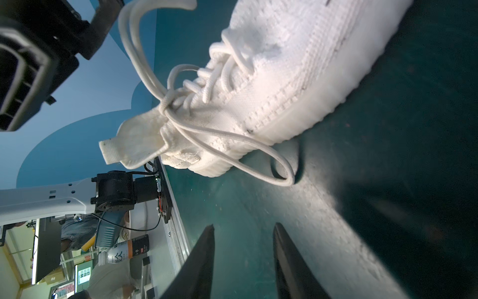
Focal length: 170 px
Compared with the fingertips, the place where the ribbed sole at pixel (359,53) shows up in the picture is higher.
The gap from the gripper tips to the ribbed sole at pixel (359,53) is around 10.3 cm.
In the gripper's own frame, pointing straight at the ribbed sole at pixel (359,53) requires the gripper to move up.
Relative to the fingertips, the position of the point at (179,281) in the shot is lower.
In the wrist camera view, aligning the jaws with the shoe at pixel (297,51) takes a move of 2.9 cm to the right and 8.5 cm up.
